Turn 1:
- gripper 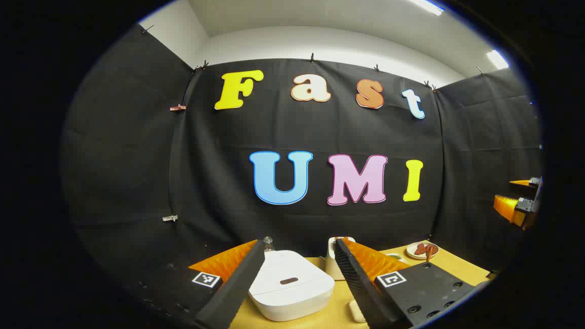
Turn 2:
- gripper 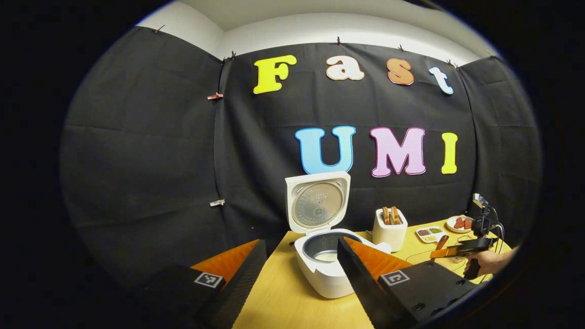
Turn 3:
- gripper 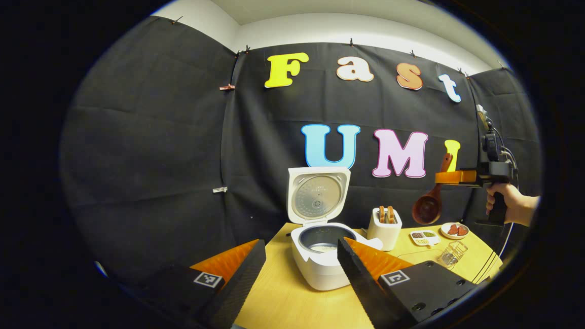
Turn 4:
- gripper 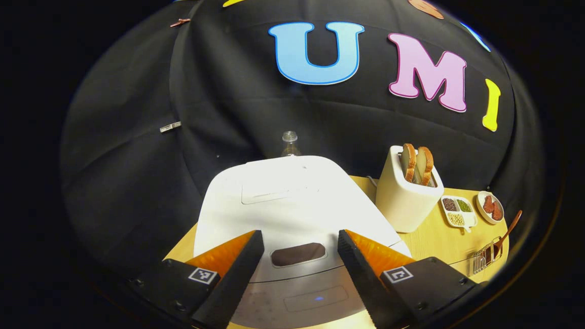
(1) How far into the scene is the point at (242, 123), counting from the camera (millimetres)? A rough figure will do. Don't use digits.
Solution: six hundred forty-two millimetres
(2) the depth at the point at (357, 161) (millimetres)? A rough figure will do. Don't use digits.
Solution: six hundred four millimetres
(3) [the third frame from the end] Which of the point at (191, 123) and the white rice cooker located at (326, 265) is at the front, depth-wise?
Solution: the white rice cooker located at (326, 265)
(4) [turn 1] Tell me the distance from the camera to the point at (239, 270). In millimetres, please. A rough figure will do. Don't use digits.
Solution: eighty-one millimetres
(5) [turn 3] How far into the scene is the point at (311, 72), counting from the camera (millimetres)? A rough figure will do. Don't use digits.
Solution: eight hundred eighty-two millimetres
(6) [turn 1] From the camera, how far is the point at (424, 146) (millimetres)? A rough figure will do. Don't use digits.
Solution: eight hundred fifty-six millimetres
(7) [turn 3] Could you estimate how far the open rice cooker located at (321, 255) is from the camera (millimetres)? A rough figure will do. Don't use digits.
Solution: three hundred fifty-six millimetres
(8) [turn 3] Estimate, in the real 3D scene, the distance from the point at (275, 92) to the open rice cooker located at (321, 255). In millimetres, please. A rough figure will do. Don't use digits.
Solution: one thousand two millimetres
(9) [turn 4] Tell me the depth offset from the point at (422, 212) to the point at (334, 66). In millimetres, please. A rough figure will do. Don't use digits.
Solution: one hundred seventy-six millimetres
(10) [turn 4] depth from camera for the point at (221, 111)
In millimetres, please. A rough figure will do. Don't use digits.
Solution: six hundred twenty-nine millimetres
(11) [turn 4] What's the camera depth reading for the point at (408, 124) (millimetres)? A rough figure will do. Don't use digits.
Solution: four hundred sixty millimetres
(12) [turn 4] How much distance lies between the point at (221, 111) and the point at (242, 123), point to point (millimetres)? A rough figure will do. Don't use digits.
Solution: one hundred twenty-five millimetres
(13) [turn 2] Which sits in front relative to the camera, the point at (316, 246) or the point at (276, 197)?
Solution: the point at (316, 246)
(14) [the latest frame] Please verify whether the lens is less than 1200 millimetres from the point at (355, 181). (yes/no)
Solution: yes
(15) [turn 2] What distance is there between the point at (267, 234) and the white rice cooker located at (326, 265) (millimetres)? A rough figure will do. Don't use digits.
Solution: seven hundred twenty millimetres
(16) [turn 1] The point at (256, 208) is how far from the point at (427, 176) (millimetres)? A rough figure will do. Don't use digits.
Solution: one thousand one hundred forty-three millimetres
